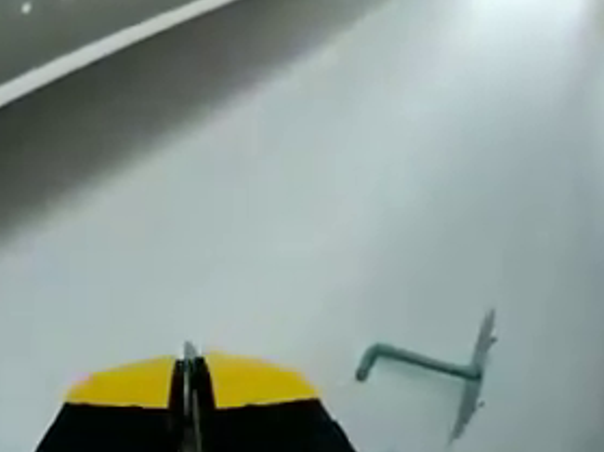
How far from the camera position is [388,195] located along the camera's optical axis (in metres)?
0.21

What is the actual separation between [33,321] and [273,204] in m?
0.11

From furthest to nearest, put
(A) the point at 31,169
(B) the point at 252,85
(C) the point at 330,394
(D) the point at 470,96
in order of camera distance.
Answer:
(D) the point at 470,96, (B) the point at 252,85, (A) the point at 31,169, (C) the point at 330,394

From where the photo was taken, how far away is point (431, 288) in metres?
0.18

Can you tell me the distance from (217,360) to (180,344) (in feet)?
0.15

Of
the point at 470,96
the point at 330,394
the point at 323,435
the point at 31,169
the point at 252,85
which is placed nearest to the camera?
the point at 323,435

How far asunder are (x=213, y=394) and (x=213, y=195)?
116mm

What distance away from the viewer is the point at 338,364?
15.5 centimetres

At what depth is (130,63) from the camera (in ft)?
0.81

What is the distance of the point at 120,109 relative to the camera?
0.22 meters

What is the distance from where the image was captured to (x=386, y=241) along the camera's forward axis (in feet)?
0.64

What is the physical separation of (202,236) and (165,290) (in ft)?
0.09

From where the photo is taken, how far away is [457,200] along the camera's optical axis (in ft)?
0.71

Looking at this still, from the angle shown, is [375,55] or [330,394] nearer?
[330,394]

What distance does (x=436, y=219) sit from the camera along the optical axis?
0.21 metres

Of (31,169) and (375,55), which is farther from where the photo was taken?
(375,55)

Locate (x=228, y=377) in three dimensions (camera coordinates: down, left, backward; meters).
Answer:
(0.034, 0.015, -0.097)

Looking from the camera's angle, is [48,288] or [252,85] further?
[252,85]

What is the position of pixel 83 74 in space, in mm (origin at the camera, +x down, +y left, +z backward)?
(-86, 125, -233)

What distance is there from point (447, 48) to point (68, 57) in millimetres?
272

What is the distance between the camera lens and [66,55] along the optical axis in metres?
0.22

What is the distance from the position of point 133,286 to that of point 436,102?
0.682ft

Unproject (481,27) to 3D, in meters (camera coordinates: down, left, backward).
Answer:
(-0.168, -0.175, -0.373)
